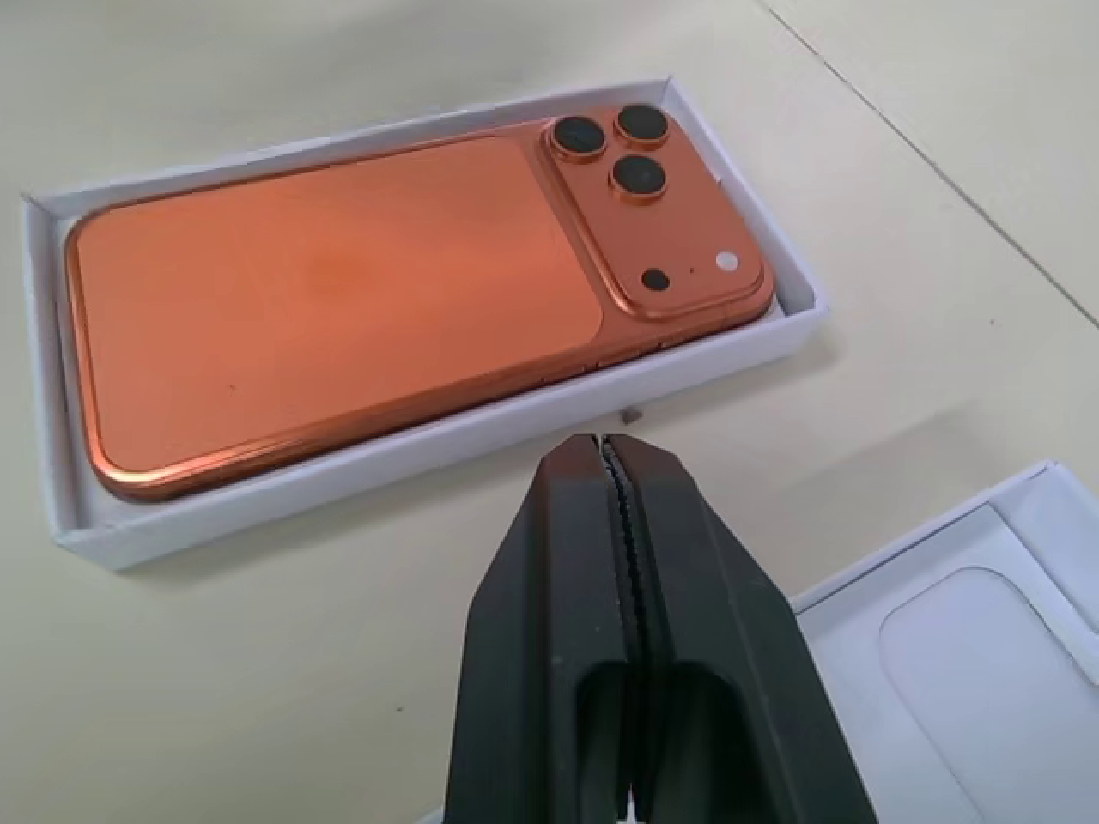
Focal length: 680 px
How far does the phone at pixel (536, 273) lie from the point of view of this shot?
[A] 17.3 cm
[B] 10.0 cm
A
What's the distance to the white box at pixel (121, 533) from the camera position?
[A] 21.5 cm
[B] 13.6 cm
B
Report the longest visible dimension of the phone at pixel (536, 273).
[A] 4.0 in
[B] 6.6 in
B
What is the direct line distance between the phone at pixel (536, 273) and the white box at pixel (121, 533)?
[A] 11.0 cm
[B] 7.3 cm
A
